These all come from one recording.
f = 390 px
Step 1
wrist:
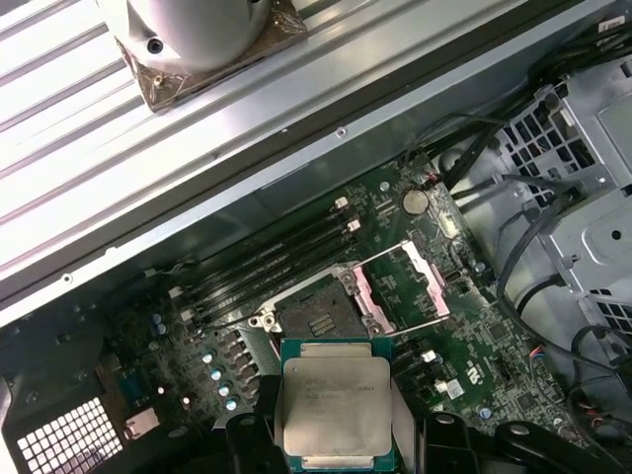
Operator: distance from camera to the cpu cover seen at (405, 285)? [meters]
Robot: 0.316
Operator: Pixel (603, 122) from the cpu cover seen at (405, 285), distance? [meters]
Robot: 0.170
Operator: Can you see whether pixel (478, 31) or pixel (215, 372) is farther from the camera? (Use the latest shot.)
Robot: pixel (215, 372)
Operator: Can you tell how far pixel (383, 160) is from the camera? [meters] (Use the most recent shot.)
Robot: 0.317
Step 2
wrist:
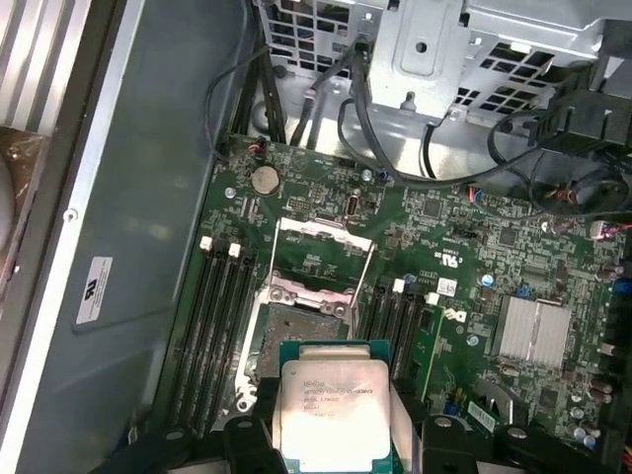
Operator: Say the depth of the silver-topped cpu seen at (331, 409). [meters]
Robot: 0.154
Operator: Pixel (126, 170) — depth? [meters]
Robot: 0.171
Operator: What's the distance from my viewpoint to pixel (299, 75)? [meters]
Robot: 0.310
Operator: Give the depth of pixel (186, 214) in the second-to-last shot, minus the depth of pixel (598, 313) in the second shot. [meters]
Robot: -0.104
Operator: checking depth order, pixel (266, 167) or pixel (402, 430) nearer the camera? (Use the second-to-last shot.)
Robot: pixel (402, 430)
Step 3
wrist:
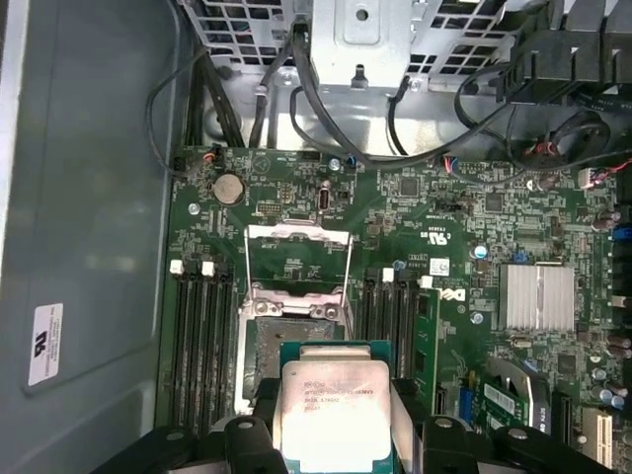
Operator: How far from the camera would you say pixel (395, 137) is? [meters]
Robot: 0.272
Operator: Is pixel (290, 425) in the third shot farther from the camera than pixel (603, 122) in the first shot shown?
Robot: No
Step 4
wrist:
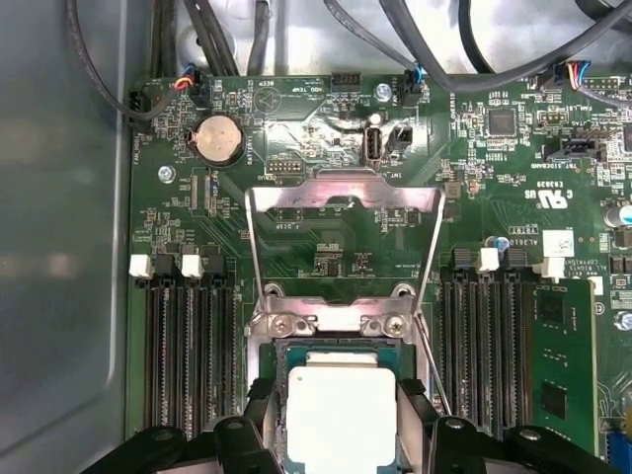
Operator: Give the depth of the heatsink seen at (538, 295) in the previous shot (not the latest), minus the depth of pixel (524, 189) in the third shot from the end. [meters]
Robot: -0.044
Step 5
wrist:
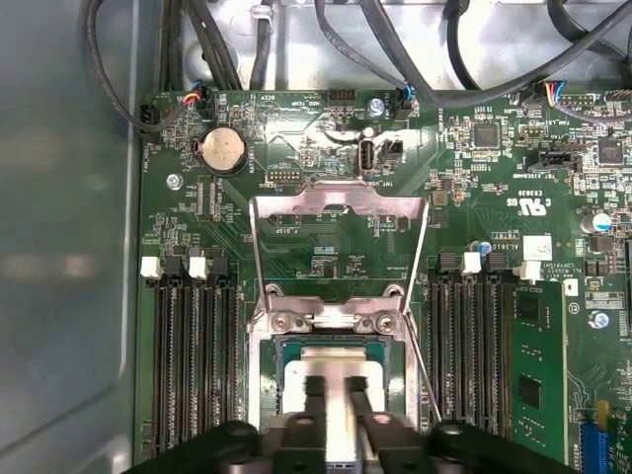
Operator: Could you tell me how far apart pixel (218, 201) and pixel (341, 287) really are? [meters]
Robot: 0.070
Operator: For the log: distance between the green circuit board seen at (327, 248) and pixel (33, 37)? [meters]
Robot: 0.129
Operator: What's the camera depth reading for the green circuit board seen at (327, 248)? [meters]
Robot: 0.181
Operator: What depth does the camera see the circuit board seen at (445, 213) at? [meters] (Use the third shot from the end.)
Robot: 0.266
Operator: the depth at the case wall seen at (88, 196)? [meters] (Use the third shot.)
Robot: 0.177
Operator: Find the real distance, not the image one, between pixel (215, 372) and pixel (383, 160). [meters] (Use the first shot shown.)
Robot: 0.215
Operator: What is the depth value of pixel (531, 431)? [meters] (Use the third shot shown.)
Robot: 0.106
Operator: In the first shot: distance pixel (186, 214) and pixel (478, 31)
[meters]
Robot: 0.156
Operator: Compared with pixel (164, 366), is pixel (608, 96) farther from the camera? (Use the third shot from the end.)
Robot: No
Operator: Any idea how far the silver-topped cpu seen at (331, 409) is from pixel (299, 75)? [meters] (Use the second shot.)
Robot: 0.253
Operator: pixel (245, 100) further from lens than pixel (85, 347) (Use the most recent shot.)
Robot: Yes
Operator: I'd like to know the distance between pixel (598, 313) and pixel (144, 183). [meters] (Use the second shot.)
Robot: 0.311
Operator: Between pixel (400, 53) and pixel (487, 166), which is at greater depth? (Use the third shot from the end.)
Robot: pixel (487, 166)
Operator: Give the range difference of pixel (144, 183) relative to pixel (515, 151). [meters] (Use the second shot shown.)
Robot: -0.106
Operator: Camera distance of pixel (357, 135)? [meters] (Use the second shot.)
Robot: 0.303
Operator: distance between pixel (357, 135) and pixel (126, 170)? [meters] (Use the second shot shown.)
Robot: 0.183
